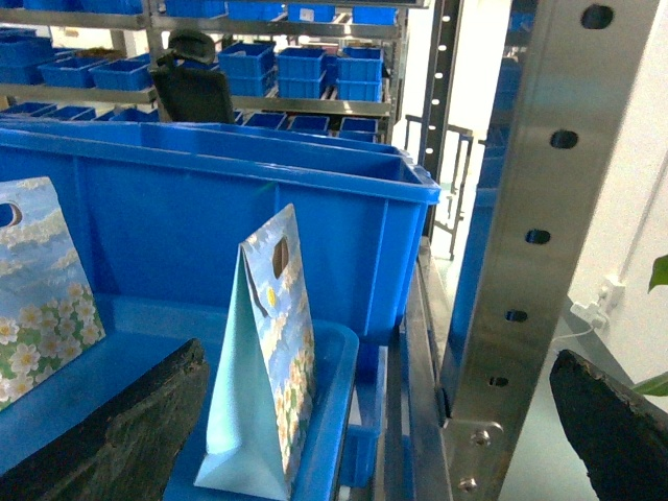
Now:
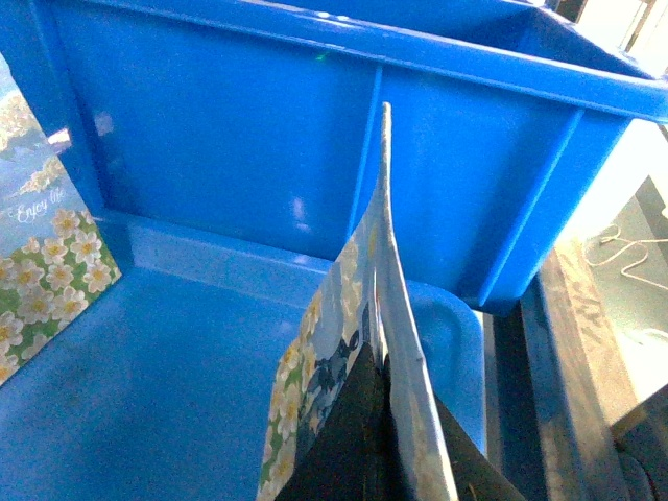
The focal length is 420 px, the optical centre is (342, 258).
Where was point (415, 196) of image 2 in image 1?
[308, 260]
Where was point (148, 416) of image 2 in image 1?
hidden
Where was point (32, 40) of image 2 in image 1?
[68, 183]
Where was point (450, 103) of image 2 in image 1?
[316, 202]
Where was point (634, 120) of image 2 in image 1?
[415, 204]
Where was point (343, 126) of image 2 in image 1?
[258, 220]
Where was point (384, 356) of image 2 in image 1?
on the gripper
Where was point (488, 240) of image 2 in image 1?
[359, 286]
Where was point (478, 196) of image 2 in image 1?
[345, 256]
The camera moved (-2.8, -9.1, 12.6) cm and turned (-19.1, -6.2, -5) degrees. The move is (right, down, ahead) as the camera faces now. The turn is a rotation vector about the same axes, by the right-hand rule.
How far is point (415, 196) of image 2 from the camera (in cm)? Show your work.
Match in image 1: (308, 260)
Lens distortion: small
Without the rotation = (308, 260) rotated by (19.1, 6.2, 5) degrees = (360, 114)
Shift in y = 114 - 196 = -82 px
Pixels from centre = 114 - 258 = -144 px
Depth = (focal length * move down - pixels from centre * move ahead) / shift = (420 * (-9.1) - (-144) * 12.6) / (-82) = (-3822 - (-1814.4)) / (-82) = -2007.6 / (-82) = 24.5 cm
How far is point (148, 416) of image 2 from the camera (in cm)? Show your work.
Match in image 1: hidden, so can't triangulate
Depth: about 21.7 cm
